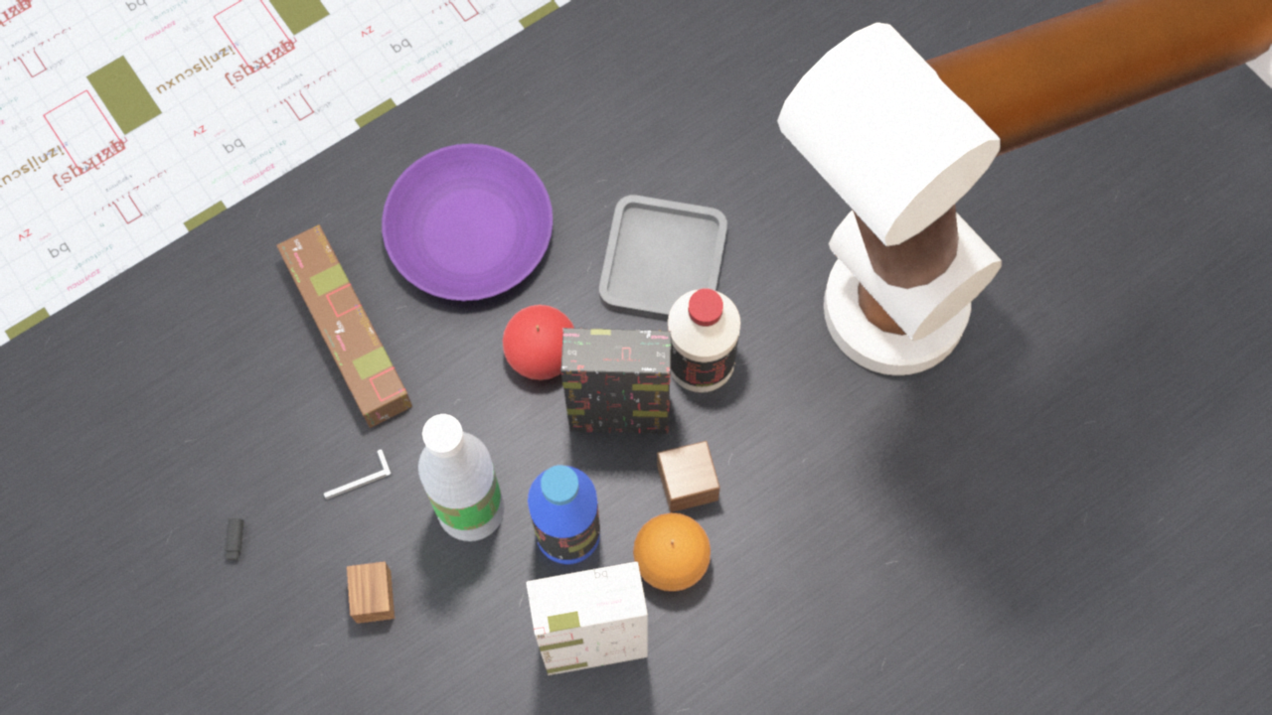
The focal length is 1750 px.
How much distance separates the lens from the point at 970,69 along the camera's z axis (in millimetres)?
1160

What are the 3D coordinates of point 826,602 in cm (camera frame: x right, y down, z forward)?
(16.7, 21.5, 153.4)

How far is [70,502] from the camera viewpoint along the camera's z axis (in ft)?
5.144

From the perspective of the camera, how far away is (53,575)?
154.6 centimetres

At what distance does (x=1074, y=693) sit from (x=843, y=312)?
0.390 m

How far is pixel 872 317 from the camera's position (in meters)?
1.571

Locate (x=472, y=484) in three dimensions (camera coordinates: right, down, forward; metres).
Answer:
(-0.132, 0.103, 1.415)

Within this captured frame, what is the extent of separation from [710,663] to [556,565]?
0.525ft

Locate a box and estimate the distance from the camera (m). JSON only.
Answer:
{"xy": [589, 618], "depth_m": 1.337}

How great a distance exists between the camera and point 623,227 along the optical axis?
165.1cm

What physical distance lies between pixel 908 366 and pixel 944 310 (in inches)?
4.29

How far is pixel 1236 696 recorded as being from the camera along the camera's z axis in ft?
4.937

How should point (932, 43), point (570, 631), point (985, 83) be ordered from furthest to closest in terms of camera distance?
point (932, 43)
point (570, 631)
point (985, 83)

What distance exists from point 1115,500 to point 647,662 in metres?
0.444

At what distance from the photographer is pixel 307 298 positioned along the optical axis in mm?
1590

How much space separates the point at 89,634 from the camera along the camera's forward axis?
1528mm

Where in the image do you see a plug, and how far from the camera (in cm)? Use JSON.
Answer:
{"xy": [234, 538], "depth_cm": 154.3}

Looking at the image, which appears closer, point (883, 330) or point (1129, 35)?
point (1129, 35)

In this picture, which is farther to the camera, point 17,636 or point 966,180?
point 17,636
